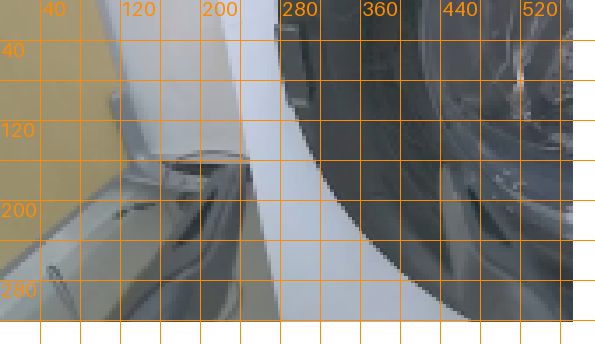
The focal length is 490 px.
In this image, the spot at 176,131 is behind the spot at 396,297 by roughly 26.8 inches.
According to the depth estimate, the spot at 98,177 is 42.4 inches from the camera.
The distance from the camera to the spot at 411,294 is 18.7 inches.
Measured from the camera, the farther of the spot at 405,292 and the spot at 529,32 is the spot at 405,292.
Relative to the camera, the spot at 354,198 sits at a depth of 15.7 inches.
